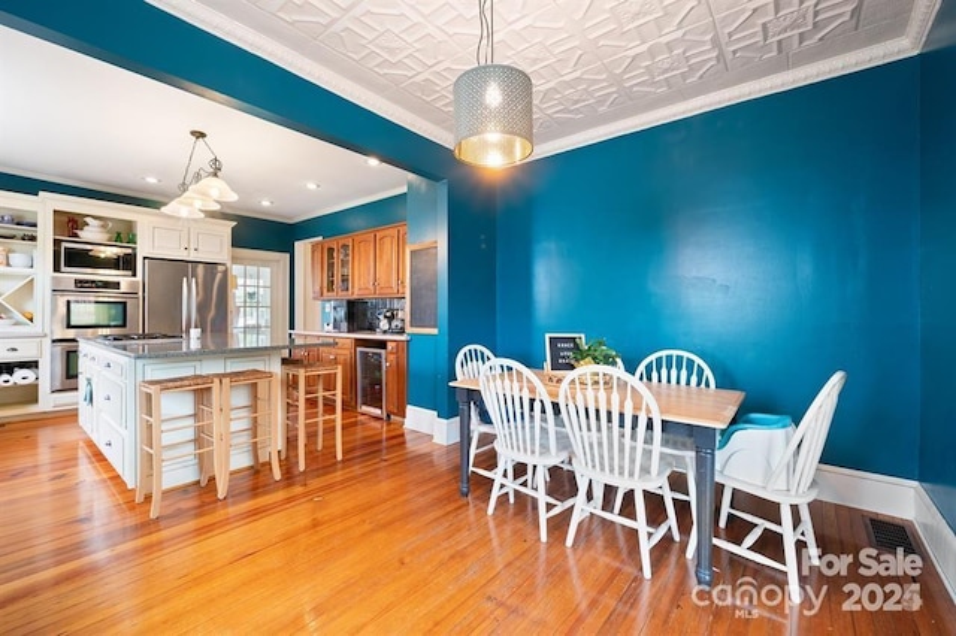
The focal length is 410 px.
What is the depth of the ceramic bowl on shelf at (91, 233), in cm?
468.4
